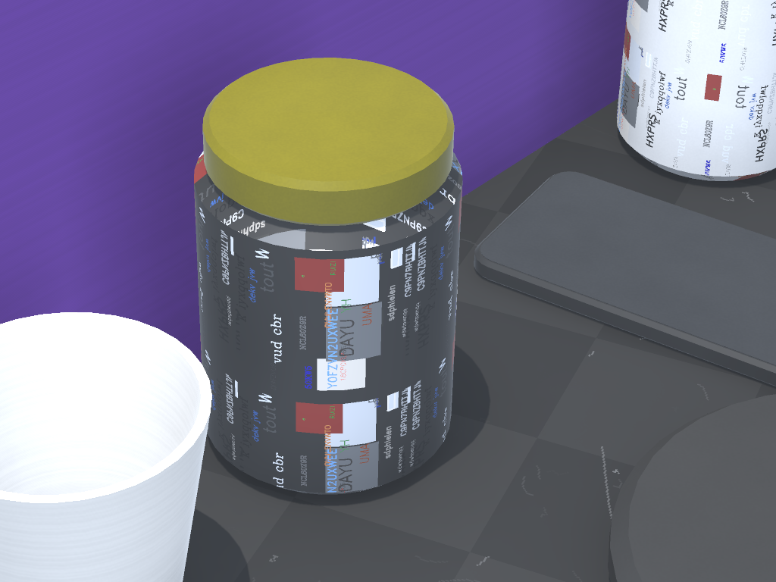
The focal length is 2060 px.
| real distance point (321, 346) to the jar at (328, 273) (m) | 0.03 |
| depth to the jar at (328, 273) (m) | 0.59 |
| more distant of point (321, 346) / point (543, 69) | point (543, 69) |
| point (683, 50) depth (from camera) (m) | 0.76 |
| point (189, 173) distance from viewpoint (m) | 0.65 |
